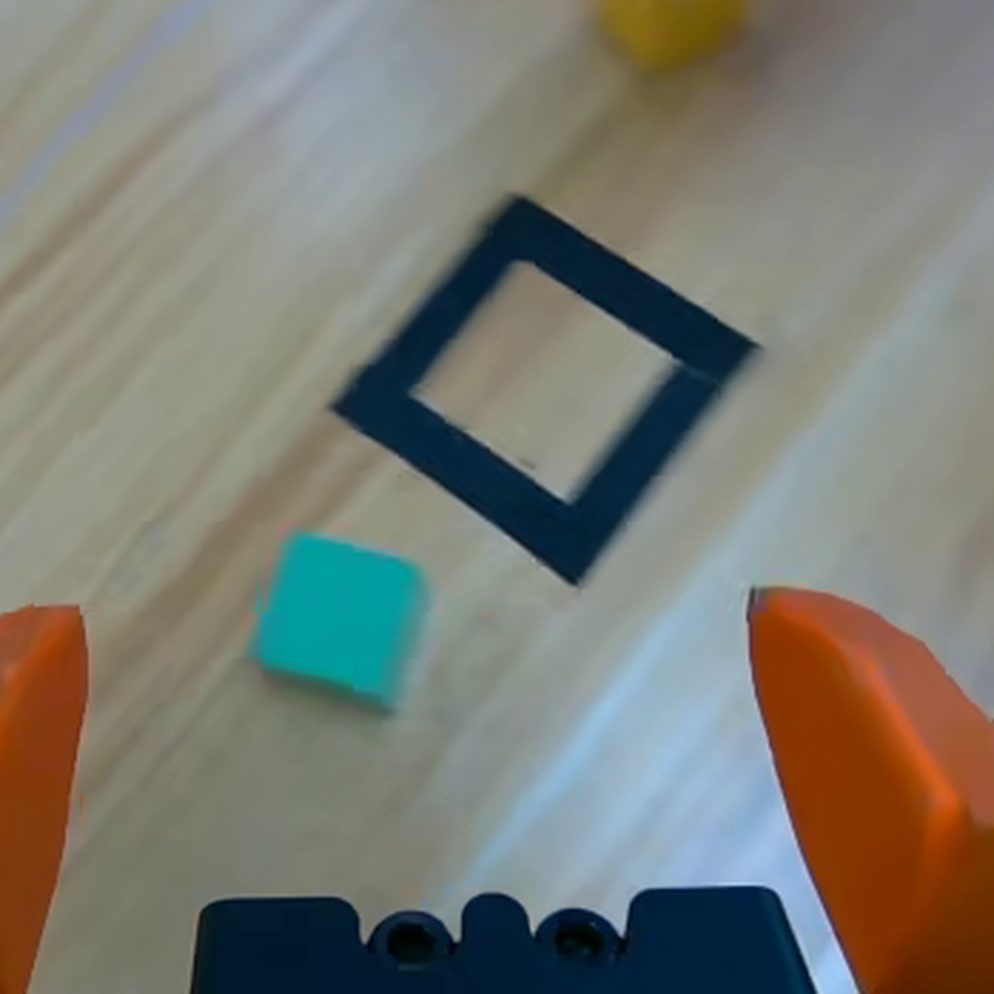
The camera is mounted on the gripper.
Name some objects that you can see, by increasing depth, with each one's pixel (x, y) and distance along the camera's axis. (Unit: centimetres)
- teal cube: [340, 616], 31.7 cm
- black square frame: [380, 403], 37.6 cm

